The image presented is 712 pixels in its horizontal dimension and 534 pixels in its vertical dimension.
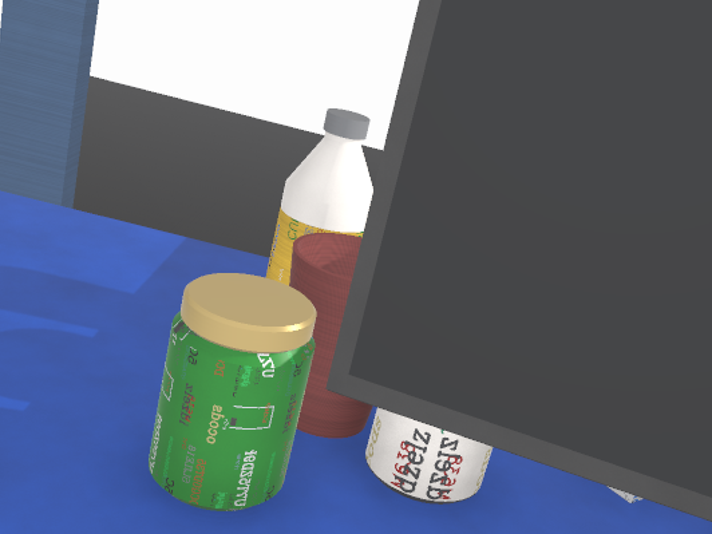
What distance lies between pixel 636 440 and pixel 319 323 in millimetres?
217

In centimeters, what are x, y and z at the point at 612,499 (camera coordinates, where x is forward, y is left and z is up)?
(58.8, -16.6, -15.1)

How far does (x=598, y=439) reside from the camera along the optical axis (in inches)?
15.67

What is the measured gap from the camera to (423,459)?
0.53 meters

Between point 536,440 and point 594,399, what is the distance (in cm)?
3.4

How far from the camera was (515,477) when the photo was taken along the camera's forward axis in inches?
23.16

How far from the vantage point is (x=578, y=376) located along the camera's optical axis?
393 mm

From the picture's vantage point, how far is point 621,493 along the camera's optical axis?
1.943 ft

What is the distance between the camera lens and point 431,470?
0.53 meters

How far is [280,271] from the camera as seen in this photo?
643mm

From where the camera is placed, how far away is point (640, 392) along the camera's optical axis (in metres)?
0.39

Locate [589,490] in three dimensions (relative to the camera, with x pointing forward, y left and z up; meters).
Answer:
(0.593, -0.153, -0.146)
